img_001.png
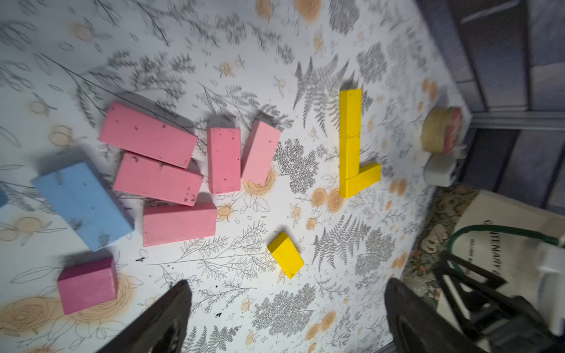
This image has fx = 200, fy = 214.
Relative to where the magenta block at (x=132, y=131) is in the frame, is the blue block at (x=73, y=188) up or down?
down
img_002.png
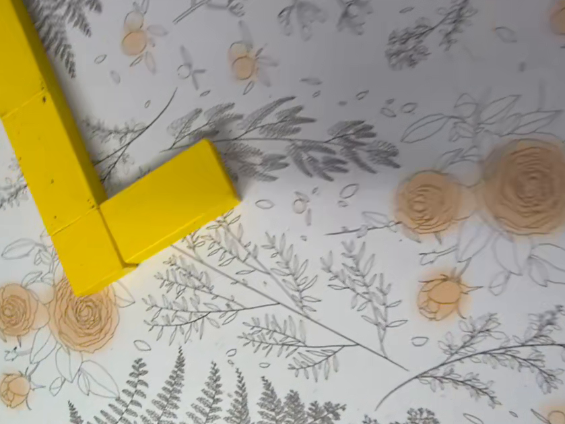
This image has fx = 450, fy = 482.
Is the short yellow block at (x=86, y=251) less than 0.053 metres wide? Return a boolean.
true
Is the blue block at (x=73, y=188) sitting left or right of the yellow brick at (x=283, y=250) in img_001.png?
left
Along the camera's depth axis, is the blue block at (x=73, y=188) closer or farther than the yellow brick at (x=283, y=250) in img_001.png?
closer
